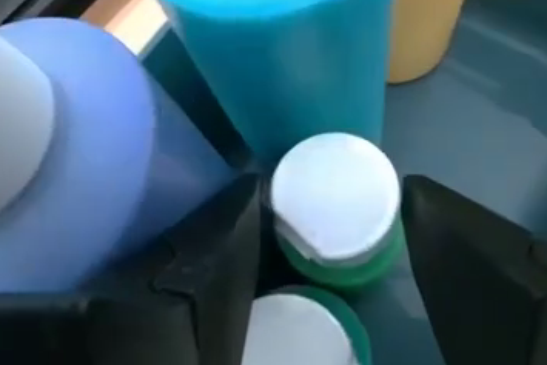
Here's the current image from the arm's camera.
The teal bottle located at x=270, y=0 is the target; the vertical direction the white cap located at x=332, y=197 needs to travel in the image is up.
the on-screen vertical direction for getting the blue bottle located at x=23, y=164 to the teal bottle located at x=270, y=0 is up
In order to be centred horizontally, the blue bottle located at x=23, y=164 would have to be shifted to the right.
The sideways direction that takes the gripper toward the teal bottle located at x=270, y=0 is left.
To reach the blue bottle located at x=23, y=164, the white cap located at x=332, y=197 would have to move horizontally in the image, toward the left.
